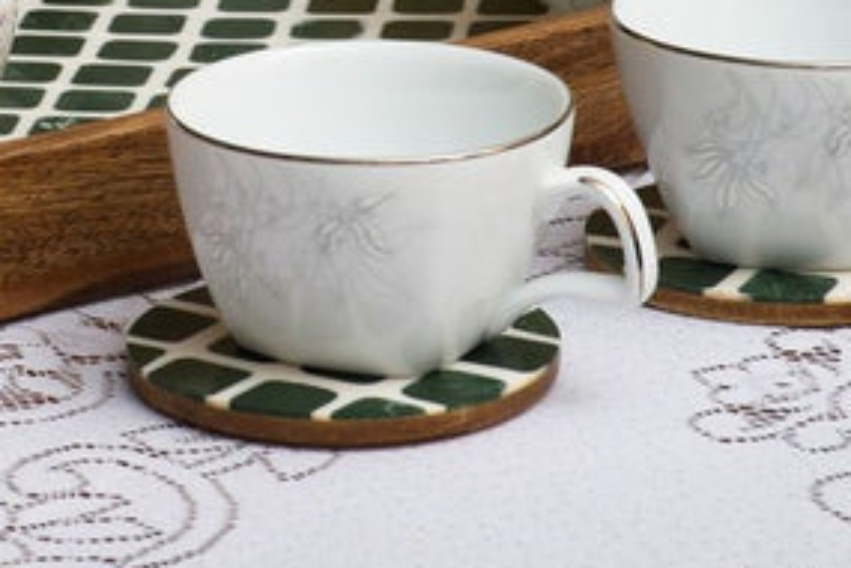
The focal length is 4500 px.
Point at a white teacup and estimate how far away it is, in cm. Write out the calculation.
Location: (383, 201)
Opposite edges: (174, 171), (652, 231)
Span in the image = √((652 - 174)² + (231 - 171)²) = 482 px
True span ≈ 11.1 cm
Distance from the camera = focal length · true span / span in the image = 4500 · 11.1 / 482 = 103.6 cm
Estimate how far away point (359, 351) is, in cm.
103.9
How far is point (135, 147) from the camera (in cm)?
111.6
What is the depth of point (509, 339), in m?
1.061
